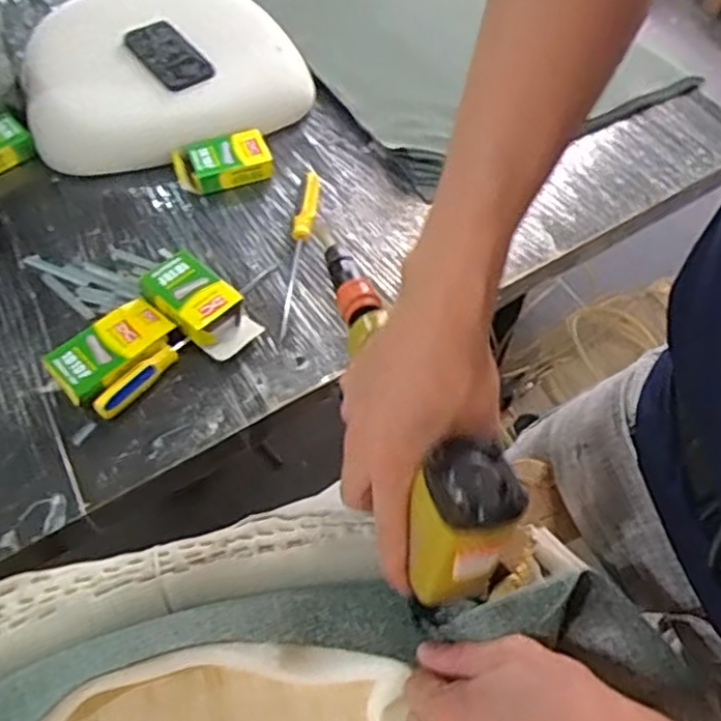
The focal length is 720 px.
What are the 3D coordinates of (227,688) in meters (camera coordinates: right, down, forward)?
(-0.078, 0.193, 0.424)

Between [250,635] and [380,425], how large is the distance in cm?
15.4

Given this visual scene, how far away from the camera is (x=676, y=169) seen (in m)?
1.117

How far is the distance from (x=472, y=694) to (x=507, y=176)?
0.245m

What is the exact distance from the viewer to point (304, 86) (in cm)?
116.6

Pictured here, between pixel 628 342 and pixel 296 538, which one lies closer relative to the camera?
pixel 296 538

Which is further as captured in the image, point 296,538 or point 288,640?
point 296,538

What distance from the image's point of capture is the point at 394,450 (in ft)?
1.206

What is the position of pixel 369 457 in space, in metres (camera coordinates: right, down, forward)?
(0.005, 0.050, 0.374)

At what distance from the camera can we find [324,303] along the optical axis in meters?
0.949

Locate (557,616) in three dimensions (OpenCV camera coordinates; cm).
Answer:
(10.5, 13.6, 38.3)

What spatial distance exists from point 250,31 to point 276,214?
0.359 metres

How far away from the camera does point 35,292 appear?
94.5 cm

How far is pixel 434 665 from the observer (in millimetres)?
392

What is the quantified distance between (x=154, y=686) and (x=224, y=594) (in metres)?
0.065

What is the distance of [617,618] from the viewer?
0.394 meters

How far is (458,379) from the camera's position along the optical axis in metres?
0.362

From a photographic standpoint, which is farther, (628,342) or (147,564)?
(628,342)

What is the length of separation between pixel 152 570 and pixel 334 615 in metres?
0.121

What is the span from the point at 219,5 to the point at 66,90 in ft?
1.035

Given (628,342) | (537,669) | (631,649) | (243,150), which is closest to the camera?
(537,669)

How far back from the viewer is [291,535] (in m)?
0.475

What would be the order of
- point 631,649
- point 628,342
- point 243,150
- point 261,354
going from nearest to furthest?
1. point 631,649
2. point 261,354
3. point 243,150
4. point 628,342
